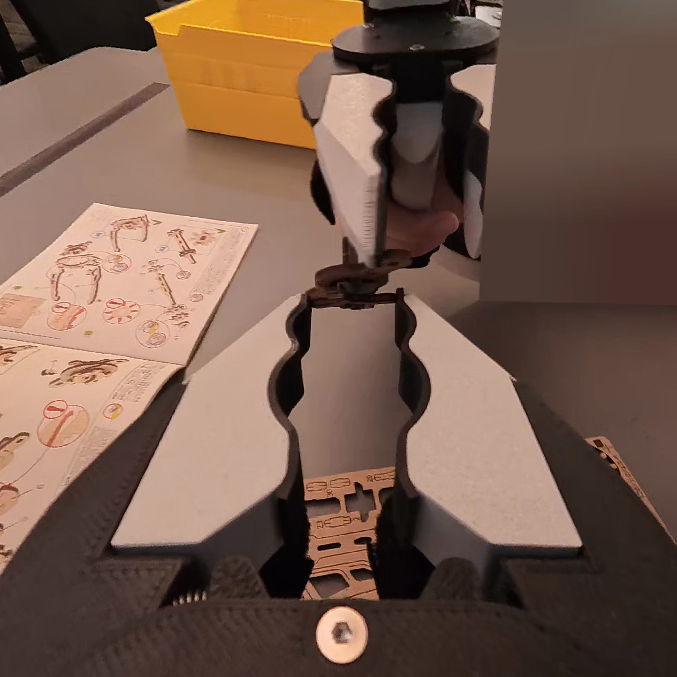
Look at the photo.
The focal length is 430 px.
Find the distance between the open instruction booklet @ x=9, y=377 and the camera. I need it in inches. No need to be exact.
roughly 9 in
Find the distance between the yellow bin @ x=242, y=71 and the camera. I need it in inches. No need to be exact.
roughly 17 in
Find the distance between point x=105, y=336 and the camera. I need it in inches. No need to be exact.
roughly 11 in
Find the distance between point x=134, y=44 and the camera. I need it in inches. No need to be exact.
roughly 36 in
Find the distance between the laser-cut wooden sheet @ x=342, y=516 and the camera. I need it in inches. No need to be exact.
roughly 8 in
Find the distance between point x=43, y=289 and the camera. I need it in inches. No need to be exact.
roughly 12 in
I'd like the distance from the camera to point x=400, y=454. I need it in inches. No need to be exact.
roughly 3 in
